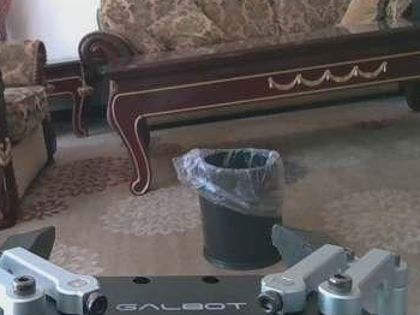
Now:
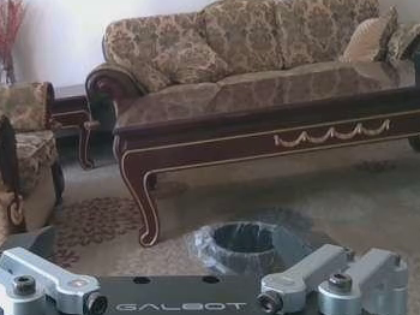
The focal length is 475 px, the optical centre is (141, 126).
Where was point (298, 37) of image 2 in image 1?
[295, 6]
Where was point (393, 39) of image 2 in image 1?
[390, 3]
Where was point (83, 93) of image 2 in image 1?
[76, 58]
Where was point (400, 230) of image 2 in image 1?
[397, 172]
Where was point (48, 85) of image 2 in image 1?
[39, 44]
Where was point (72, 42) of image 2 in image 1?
[67, 14]
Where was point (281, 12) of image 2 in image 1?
out of view
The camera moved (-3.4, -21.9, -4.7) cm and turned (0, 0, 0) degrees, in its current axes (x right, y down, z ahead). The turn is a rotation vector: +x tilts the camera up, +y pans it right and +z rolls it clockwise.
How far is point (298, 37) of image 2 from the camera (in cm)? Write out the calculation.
Same point in image 1: (295, 6)
Lens distortion: small
Corrected for the turn = (295, 6) rotated by (0, 0, 0) degrees = (295, 6)
Disparity in y = 6 - 37 = -31 px
Pixels from centre = 6 - 126 = -120 px
Depth = (focal length * move down - pixels from centre * move ahead) / disparity = (475 * (-21.9) - (-120) * (-4.7)) / (-31) = (-10402.5 - 564) / (-31) = -10966.5 / (-31) = 353.8 cm
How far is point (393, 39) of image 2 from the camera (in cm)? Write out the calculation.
Same point in image 1: (390, 3)
Lens distortion: small
Corrected for the turn = (390, 3) rotated by (0, 0, 0) degrees = (390, 3)
Disparity in y = 3 - 39 = -36 px
Pixels from centre = 3 - 126 = -123 px
Depth = (focal length * move down - pixels from centre * move ahead) / disparity = (475 * (-21.9) - (-123) * (-4.7)) / (-36) = (-10402.5 - 578.1) / (-36) = -10980.6 / (-36) = 305.0 cm
